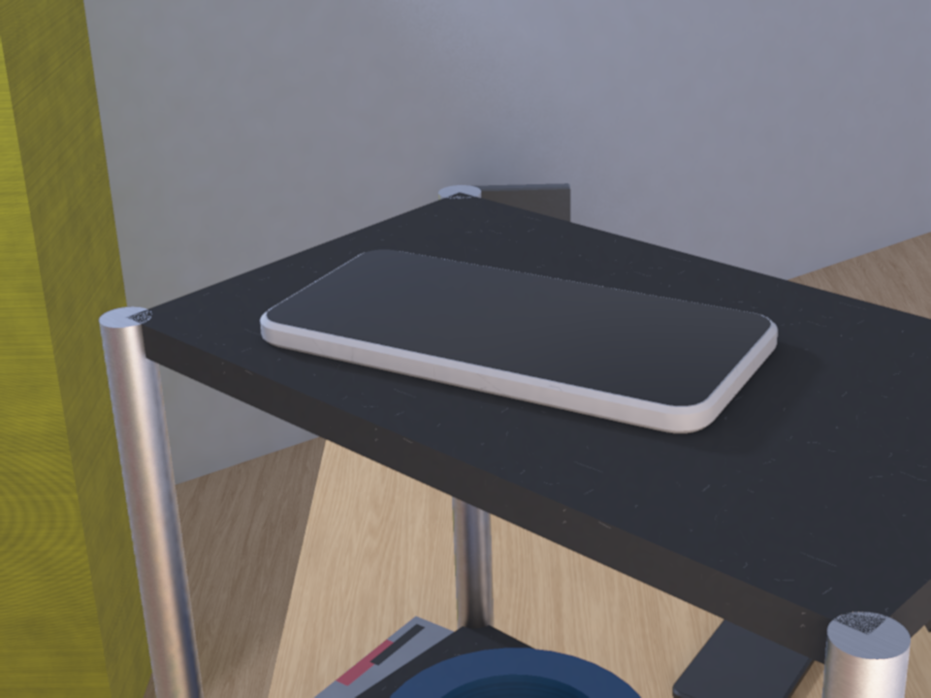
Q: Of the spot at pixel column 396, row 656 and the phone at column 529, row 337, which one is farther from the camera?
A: The spot at pixel column 396, row 656
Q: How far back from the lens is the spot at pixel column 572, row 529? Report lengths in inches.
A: 14.6 inches
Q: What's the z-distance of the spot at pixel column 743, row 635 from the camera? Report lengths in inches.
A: 40.3 inches
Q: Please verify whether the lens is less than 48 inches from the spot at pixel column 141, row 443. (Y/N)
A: Y
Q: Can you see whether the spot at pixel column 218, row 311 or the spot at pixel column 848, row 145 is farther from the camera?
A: The spot at pixel column 848, row 145
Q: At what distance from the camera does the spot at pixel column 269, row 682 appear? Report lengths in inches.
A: 98.1 inches
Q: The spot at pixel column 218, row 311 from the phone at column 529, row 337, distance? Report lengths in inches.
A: 4.5 inches
